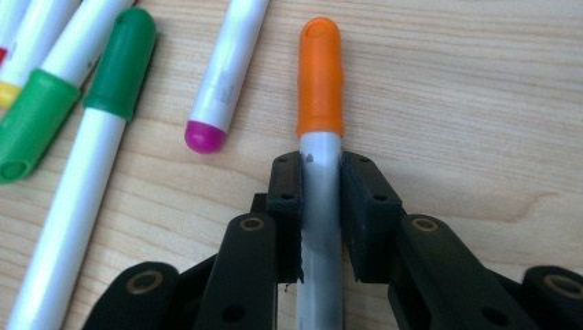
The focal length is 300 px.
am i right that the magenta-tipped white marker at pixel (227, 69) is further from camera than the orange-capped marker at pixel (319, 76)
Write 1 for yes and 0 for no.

1

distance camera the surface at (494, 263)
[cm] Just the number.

10.3

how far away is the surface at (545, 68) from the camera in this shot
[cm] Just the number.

11.5

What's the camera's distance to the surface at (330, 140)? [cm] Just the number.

9.1

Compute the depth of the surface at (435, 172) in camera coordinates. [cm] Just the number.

11.1

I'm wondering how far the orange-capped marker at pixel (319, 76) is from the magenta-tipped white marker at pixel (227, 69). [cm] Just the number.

4.0

